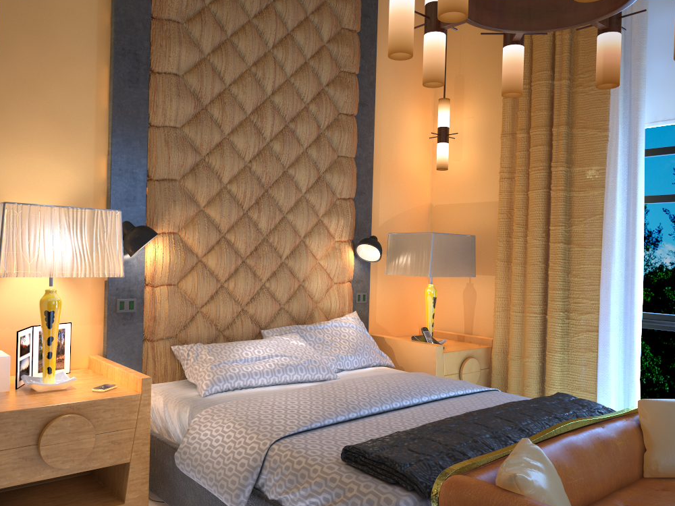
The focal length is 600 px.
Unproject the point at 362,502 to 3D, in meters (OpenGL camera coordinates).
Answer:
(0.08, -0.78, -1.86)

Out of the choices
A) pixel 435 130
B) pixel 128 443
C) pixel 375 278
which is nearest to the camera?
pixel 128 443

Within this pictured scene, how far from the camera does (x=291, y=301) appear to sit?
3.88 metres

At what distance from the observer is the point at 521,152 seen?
3993mm

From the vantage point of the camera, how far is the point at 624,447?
2.35m

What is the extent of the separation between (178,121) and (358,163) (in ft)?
4.56

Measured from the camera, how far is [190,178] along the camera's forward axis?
3.40 metres

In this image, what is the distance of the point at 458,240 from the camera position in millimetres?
4130

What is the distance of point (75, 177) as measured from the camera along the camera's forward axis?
121 inches

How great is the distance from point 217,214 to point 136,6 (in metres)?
1.19

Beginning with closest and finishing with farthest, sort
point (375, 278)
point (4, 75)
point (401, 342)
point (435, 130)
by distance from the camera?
point (4, 75)
point (401, 342)
point (375, 278)
point (435, 130)

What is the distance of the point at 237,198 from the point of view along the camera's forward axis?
11.9ft

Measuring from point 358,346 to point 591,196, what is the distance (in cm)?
172

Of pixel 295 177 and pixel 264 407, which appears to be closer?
pixel 264 407

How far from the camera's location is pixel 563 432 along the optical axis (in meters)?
2.23

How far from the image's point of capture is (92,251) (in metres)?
2.57

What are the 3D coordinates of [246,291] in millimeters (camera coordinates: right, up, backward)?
(-552, -232, -3639)

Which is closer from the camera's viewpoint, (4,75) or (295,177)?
(4,75)

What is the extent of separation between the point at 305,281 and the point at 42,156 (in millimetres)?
1723

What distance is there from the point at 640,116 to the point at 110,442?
3347 millimetres

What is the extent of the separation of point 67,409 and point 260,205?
1707 mm

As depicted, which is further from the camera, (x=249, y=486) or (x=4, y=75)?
(x=4, y=75)

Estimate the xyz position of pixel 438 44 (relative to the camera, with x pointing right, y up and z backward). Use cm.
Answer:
(40, 82, -236)
